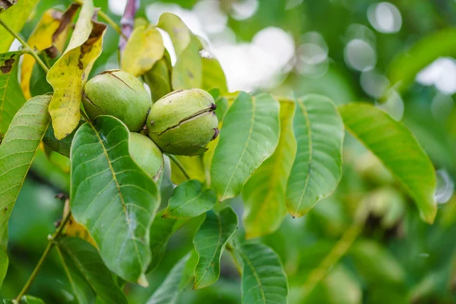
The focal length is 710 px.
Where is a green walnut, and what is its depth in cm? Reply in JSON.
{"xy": [183, 121], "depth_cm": 45.1}
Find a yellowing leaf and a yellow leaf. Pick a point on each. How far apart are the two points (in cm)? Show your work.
Yellowing leaf: pixel (271, 182), depth ≈ 56.6 cm
Yellow leaf: pixel (45, 40), depth ≈ 54.0 cm
Gap across the image ≈ 20.4 cm
Depth gap = 56.6 - 54.0 = 2.6 cm
Distance = √(gap across the image² + depth gap²) = √(20.4² + 2.6²) = 20.6 cm
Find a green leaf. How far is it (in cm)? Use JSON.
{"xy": [112, 196], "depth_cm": 41.0}
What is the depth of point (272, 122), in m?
0.50
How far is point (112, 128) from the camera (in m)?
0.43
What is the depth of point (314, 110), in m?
0.53
